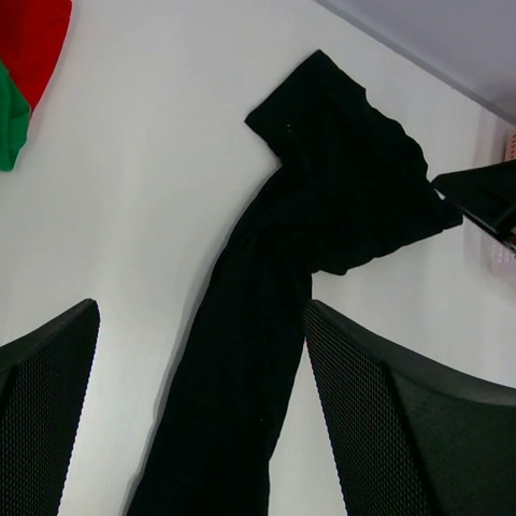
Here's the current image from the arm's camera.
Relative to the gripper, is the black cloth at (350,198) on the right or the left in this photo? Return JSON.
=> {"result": "right"}
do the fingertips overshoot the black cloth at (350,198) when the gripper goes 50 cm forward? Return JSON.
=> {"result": true}
